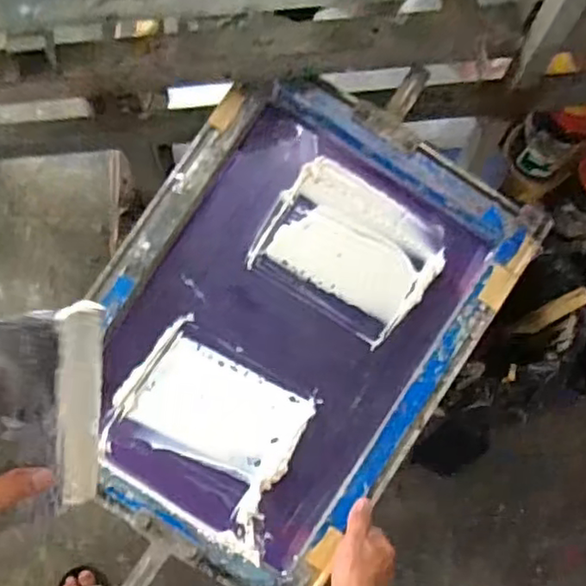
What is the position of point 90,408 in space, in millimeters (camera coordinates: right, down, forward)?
(-165, 97, 510)

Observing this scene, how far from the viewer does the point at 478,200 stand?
0.78 m

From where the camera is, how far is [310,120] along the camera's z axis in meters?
0.82

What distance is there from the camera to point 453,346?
2.427 ft

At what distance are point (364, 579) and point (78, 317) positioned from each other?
358 mm

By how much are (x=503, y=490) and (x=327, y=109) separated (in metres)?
0.90

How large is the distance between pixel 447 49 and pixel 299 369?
388 millimetres

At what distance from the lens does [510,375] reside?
110.5 cm

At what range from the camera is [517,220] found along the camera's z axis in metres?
0.77

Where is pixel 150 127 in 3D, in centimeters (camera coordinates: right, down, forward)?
(-17.3, -18.5, 83.5)

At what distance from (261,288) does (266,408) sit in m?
0.14

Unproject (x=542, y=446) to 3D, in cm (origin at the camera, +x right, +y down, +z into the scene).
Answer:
(52.8, 33.5, 133.8)

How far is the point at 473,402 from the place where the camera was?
1070 mm

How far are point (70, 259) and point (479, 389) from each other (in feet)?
3.16

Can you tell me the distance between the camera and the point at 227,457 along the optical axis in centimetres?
71.1

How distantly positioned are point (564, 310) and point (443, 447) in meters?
0.40

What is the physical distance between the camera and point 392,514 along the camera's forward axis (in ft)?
4.45

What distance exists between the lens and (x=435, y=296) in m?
0.78
